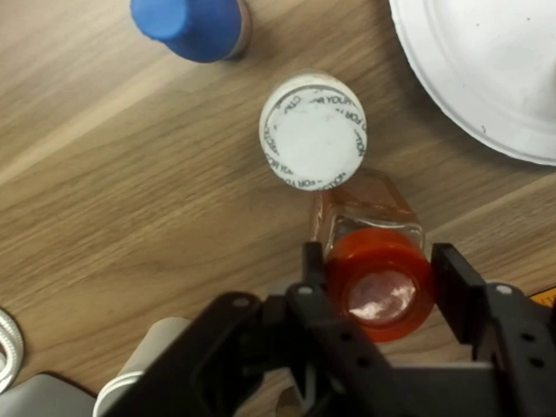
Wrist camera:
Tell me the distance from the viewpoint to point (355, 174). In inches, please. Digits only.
9.1
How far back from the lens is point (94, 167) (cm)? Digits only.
25.5
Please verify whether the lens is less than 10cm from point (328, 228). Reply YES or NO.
NO
